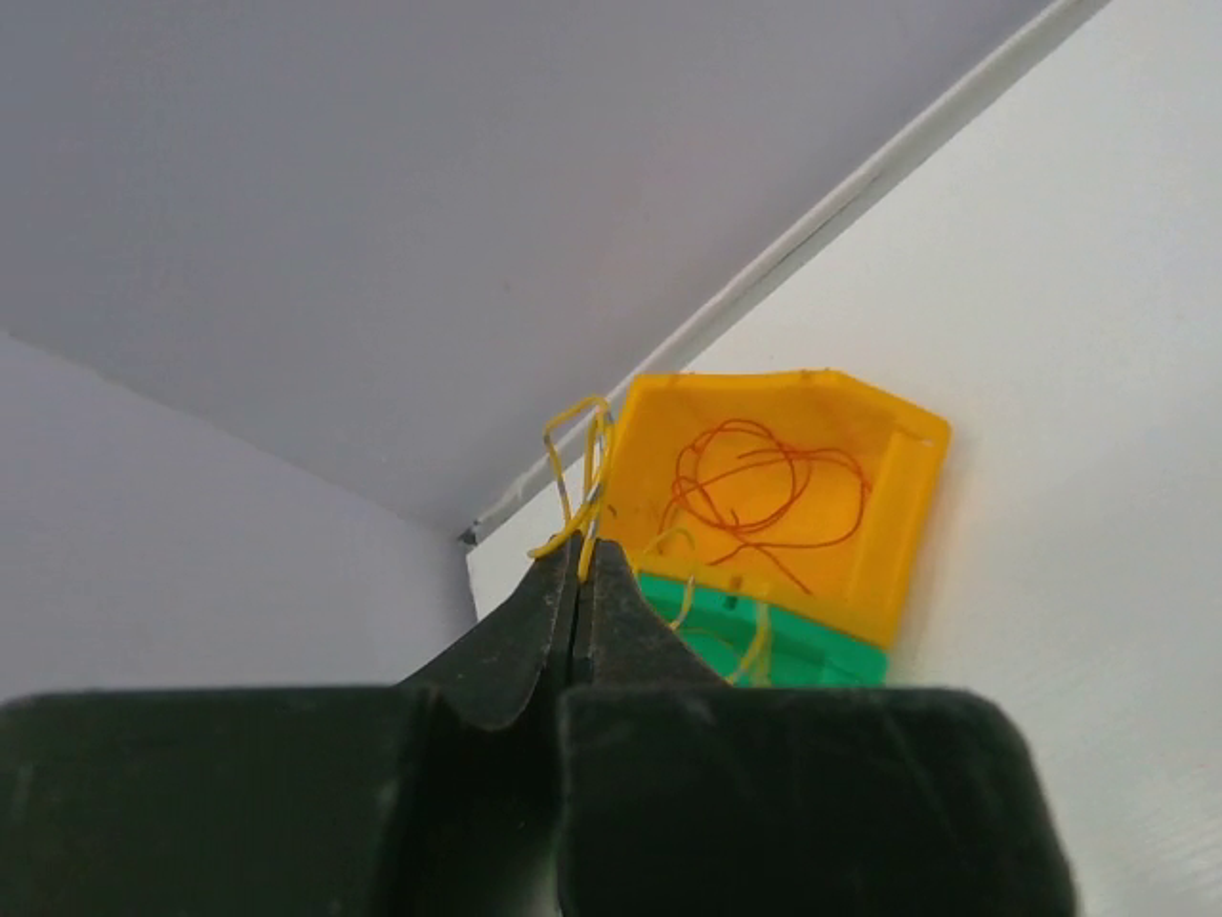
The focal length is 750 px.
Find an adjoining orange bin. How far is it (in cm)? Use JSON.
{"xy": [778, 488], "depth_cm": 44.4}
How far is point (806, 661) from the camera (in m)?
0.35
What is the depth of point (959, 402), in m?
0.41
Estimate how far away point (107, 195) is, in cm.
41.9
